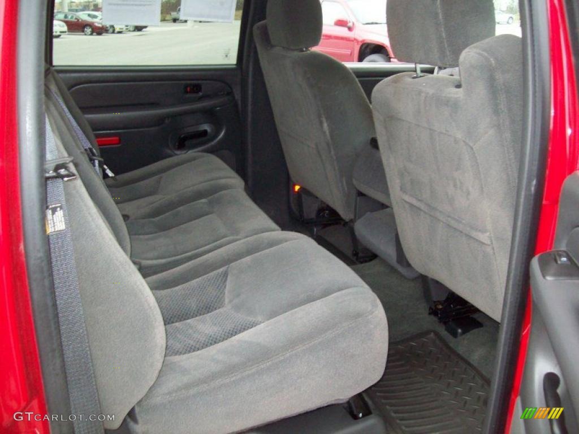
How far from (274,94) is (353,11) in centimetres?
97

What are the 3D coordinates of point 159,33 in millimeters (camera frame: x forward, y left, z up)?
(2377, 491, 697)

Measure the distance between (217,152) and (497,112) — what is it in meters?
1.66

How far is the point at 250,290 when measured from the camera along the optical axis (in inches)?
53.2

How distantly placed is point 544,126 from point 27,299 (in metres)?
0.85

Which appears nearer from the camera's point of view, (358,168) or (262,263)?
(262,263)

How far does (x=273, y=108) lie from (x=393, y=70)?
0.77 m

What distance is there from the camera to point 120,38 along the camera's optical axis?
92.3 inches

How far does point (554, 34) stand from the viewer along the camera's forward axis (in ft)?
3.28

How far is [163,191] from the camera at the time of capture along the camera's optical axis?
2078 millimetres

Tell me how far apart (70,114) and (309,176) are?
0.95 metres

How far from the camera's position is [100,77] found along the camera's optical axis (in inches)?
95.8

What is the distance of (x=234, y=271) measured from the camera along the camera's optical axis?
1448mm

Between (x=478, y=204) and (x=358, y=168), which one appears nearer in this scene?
(x=478, y=204)

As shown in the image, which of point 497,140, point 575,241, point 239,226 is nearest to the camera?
point 575,241

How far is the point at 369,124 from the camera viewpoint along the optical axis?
7.37 feet

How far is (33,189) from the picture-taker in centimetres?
90

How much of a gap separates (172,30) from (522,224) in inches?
68.6

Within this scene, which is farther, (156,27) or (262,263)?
(156,27)

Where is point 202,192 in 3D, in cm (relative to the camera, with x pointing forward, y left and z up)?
(199, 28, 8)

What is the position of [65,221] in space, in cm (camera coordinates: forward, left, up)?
(96, 34, -1)

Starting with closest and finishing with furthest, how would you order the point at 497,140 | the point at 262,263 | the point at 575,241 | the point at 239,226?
the point at 575,241, the point at 497,140, the point at 262,263, the point at 239,226

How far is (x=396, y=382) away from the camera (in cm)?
172
